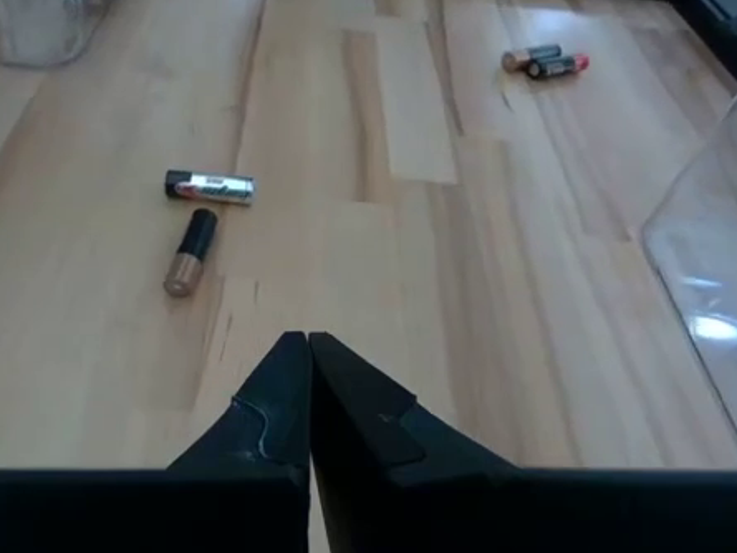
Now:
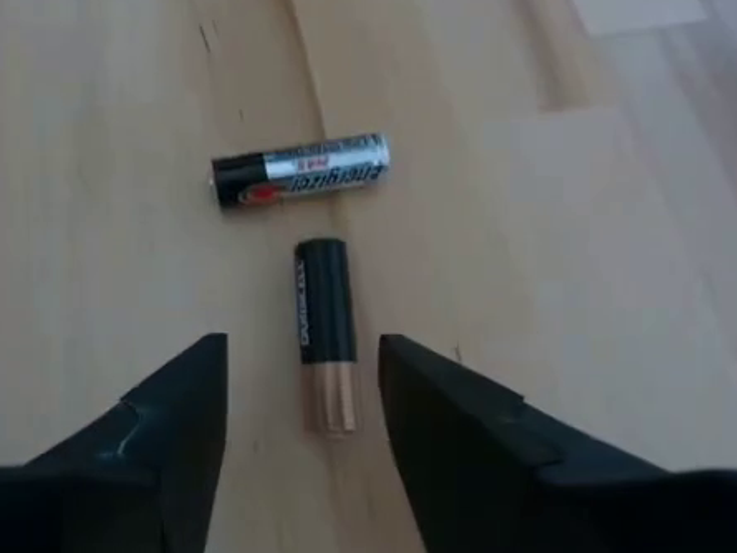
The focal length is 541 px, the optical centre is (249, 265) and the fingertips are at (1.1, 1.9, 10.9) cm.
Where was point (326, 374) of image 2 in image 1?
[183, 259]
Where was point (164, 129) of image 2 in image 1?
[153, 159]
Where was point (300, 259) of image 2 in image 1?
[193, 215]
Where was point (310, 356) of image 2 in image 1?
[179, 251]
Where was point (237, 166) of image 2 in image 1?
[178, 173]
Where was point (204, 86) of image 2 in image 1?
[181, 148]
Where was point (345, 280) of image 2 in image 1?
[209, 228]
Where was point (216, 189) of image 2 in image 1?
[165, 184]
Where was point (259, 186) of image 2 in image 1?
[186, 184]
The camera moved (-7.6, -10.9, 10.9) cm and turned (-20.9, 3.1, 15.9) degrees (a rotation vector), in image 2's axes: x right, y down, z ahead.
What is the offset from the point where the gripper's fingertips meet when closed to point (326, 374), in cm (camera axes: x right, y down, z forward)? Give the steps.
In image 1: (183, 259)
Lens distortion: small
With the camera's turn undone = (183, 259) rotated by (20.9, -3.1, -15.9) degrees = (120, 78)
Shift in y = 78 − 374 = -296 px
Pixels from centre = 78 − 265 = -187 px
Depth = (focal length × move down − pixels from centre × move ahead) / shift = (541 × (-10.9) − (-187) × 10.9) / (-296) = (-5896.9 − (-2038.3)) / (-296) = -3858.6 / (-296) = 13.0 cm
Right of the camera = (x − centre x) × depth / focal length = (326 − 249) × 13.0 / 541 = 1.9 cm
Down from the camera = (y − centre y) × depth / focal length = (374 − 265) × 13.0 / 541 = 2.6 cm
Offset = (right, down, depth) − fingertips = (1.9, 2.6, 13.0) − (1.1, 1.9, 10.9) = (0.8, 0.7, 2.1) cm
Between the fingers? no
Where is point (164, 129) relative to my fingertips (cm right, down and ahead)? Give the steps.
In image 1: (153, 159)
Lens distortion: small
With the camera's turn undone = (153, 159) rotated by (20.9, -3.1, -15.9) degrees = (46, -31)
Shift in y = -31 − 129 = -160 px
Pixels from centre = -31 − 265 = -296 px
Depth = (focal length × move down − pixels from centre × move ahead) / shift = (541 × (-10.9) − (-296) × 10.9) / (-160) = (-5896.9 − (-3226.4)) / (-160) = -2670.5 / (-160) = 16.7 cm
Right of the camera = (x − centre x) × depth / focal length = (164 − 249) × 16.7 / 541 = -2.6 cm
Down from the camera = (y − centre y) × depth / focal length = (129 − 265) × 16.7 / 541 = -4.2 cm
Offset = (right, down, depth) − fingertips = (-2.6, -4.2, 16.7) − (1.1, 1.9, 10.9) = (-3.7, -6.1, 5.8) cm
Between the fingers? no
